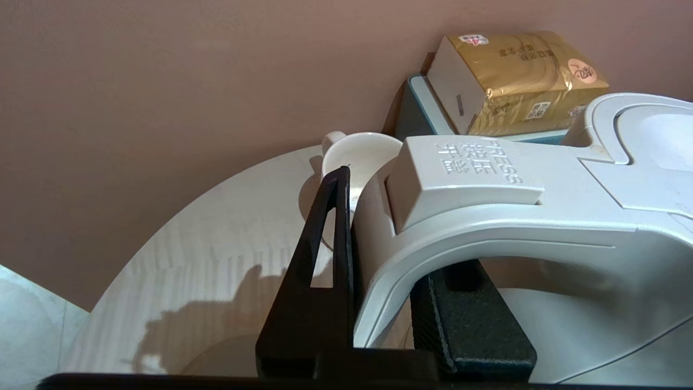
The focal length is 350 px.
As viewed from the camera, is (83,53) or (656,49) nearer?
(83,53)

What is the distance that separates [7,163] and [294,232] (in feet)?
1.008

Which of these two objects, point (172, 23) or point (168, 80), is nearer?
point (172, 23)

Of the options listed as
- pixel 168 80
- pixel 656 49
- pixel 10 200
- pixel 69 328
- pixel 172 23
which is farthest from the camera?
pixel 69 328

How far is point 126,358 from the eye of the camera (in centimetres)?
30.3

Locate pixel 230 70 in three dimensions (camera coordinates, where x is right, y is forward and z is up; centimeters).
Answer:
(-11.7, 34.5, 12.7)

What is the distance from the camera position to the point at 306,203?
1.372 feet

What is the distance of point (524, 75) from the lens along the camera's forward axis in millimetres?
323

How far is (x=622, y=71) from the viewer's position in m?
0.515

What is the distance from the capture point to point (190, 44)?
0.313 m

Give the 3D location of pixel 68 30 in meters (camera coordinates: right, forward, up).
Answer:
(-0.223, 0.278, 0.135)

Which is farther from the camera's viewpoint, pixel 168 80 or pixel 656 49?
pixel 656 49

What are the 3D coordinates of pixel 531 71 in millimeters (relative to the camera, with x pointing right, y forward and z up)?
(167, 326, 119)

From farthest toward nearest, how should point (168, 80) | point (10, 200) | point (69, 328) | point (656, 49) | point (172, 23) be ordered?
point (69, 328) > point (656, 49) > point (10, 200) > point (168, 80) > point (172, 23)

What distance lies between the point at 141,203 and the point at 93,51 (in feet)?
0.736

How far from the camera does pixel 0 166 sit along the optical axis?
1.208ft

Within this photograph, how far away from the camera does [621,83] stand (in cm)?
53.7

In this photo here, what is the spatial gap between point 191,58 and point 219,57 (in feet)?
0.080

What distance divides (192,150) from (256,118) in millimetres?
89

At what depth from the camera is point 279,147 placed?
17.91 inches

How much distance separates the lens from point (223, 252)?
369 mm

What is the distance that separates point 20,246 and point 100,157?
0.220 metres

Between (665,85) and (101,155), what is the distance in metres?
0.817
